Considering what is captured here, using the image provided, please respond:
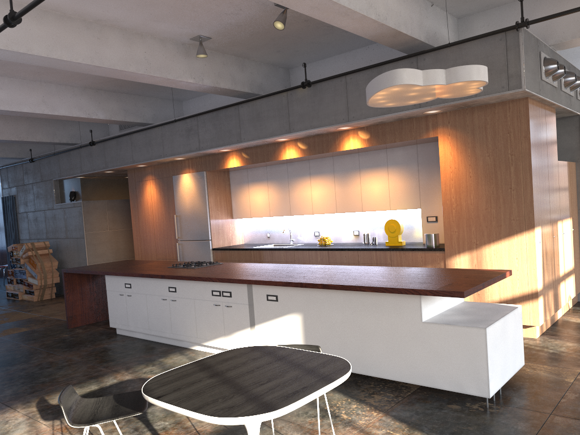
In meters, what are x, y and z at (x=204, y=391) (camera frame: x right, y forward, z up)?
(-0.45, 2.14, -0.70)

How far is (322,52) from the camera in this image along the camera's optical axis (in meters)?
7.55

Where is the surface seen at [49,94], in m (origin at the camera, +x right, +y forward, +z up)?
(-4.24, 8.13, 2.17)

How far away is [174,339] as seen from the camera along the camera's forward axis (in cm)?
654

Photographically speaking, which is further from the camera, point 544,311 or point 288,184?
point 288,184

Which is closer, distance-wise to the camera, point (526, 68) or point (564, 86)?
point (526, 68)

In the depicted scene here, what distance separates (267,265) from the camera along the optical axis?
6512 millimetres

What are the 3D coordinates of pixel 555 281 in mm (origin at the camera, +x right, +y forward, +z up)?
(3038, 6228, -662)

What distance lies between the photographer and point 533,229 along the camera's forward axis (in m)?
5.59

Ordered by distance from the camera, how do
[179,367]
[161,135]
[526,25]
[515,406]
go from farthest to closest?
1. [161,135]
2. [526,25]
3. [515,406]
4. [179,367]

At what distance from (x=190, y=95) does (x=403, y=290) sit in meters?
7.03

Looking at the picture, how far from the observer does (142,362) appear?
5901 millimetres

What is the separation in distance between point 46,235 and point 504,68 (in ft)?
36.5

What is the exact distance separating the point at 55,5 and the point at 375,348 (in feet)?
15.6

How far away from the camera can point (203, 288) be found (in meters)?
6.00

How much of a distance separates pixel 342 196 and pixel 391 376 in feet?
12.7

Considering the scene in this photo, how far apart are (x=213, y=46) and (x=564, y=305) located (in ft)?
19.1

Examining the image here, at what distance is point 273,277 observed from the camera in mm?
5319

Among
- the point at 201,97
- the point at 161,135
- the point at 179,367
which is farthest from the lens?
the point at 201,97

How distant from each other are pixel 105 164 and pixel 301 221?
14.6 ft

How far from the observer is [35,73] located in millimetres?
7569

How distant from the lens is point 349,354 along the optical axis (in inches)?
185

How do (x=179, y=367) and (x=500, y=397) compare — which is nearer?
(x=179, y=367)
